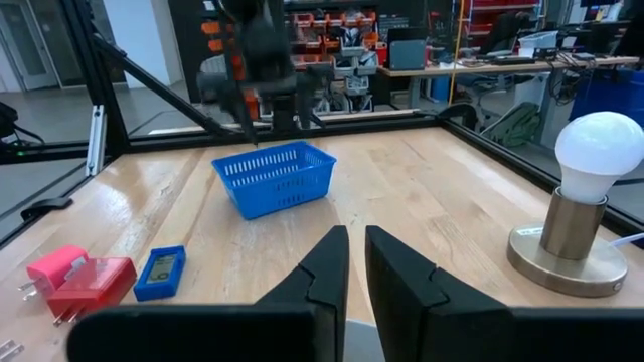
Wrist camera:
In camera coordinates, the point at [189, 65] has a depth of 133.3 in.
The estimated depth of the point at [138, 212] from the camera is 18.3 in.
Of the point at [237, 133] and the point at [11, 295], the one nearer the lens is the point at [11, 295].
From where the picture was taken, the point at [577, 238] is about 11.7 in away.
